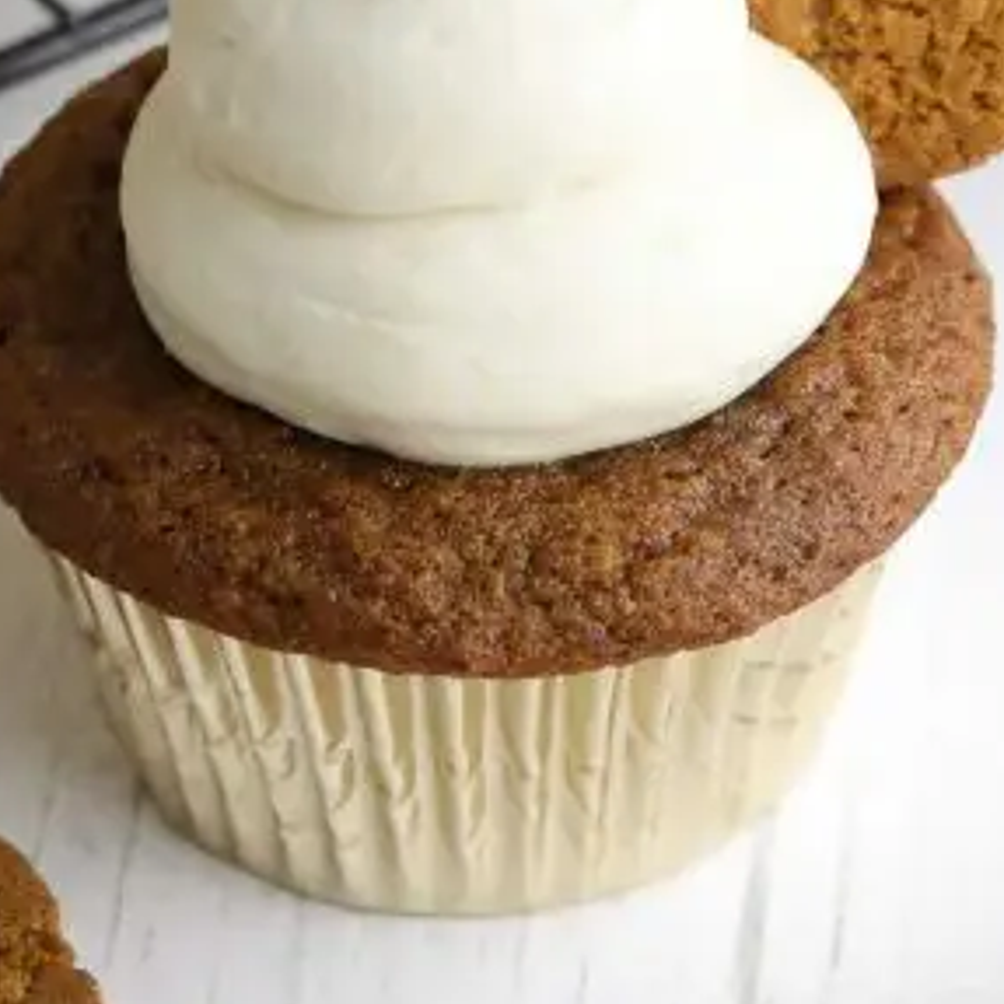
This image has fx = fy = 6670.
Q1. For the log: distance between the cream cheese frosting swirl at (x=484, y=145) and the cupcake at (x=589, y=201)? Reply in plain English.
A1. approx 0.9 cm

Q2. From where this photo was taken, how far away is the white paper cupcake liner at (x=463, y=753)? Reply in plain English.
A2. 44.9 cm, roughly.

